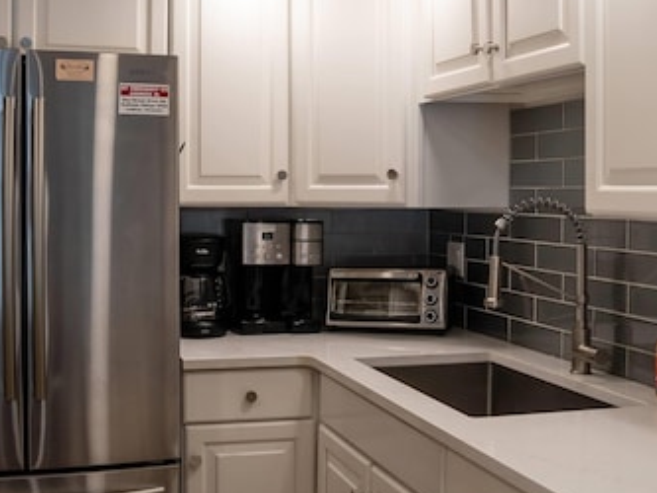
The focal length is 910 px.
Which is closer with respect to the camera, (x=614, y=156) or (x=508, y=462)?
(x=508, y=462)

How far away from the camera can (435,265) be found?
3322 millimetres

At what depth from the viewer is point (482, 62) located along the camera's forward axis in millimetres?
2408

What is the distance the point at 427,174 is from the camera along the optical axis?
2.89 metres

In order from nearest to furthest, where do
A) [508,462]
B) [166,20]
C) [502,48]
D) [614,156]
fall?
[508,462], [614,156], [502,48], [166,20]

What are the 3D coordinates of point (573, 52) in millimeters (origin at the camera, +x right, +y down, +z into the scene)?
(526, -420, 1990)

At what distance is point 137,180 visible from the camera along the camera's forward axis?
2422 mm

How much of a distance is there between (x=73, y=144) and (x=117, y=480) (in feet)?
2.97

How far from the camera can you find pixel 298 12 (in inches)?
115

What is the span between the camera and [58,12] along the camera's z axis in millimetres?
2736

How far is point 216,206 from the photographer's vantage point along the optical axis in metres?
2.95

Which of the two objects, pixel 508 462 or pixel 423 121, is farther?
pixel 423 121

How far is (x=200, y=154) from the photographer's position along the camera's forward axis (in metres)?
2.89

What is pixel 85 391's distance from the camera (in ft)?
7.91

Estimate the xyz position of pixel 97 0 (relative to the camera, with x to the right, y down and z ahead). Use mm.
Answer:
(-716, -762, 2774)

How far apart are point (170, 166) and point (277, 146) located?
57 cm

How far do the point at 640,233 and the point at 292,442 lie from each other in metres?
1.15

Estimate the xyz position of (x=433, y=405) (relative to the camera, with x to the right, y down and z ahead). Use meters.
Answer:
(0.23, 0.35, 2.05)

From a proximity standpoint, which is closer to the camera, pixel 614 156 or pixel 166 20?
pixel 614 156

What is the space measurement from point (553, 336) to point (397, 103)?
33.7 inches

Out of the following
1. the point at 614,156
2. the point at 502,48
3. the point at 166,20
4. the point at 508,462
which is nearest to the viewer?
the point at 508,462

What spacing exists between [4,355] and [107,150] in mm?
596

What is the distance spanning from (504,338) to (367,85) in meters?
0.90
